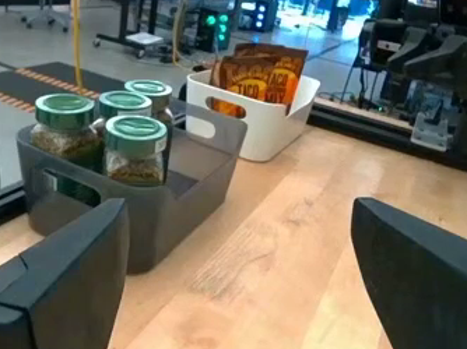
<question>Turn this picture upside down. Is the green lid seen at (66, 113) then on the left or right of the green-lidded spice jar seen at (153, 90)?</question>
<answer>right</answer>
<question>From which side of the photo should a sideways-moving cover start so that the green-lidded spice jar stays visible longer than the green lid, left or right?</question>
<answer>left</answer>
